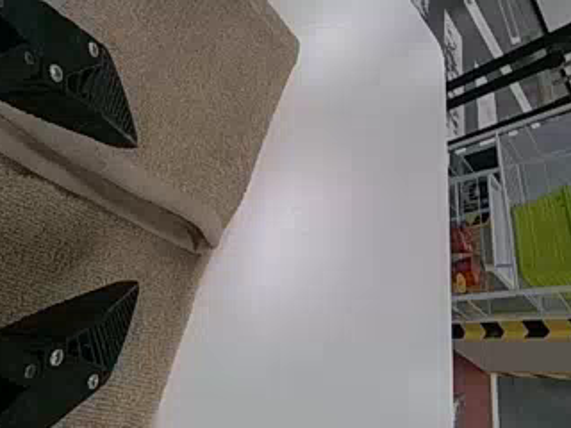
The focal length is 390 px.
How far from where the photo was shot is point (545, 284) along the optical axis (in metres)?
1.242

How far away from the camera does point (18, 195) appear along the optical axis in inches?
7.40

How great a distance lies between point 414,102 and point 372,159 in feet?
0.650

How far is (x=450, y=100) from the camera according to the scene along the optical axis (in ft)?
7.303

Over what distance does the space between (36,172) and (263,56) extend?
207 millimetres

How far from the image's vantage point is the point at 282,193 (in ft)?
1.066

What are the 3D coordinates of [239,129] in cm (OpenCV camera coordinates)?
(-3.4, -6.3, 28.9)

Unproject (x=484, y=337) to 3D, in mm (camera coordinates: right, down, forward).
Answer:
(1020, 636, 1994)

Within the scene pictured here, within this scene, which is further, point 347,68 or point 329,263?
point 347,68

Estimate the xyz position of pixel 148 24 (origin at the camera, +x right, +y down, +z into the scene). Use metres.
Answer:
(-0.091, -0.127, 0.255)

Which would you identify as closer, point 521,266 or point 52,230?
point 52,230

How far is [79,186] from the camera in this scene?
20.4 centimetres

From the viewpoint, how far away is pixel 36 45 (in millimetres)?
123

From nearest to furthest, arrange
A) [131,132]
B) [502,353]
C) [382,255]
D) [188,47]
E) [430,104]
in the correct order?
1. [131,132]
2. [188,47]
3. [382,255]
4. [430,104]
5. [502,353]

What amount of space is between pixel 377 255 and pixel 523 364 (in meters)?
2.405

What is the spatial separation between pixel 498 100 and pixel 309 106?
17.802 ft

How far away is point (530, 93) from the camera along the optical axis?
21.603 feet

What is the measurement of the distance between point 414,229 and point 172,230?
337mm

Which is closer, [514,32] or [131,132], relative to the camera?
[131,132]

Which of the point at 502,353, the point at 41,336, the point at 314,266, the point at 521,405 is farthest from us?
the point at 521,405

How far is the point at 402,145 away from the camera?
514 millimetres

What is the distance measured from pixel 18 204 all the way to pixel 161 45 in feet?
0.456

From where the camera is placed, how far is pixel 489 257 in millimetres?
1787
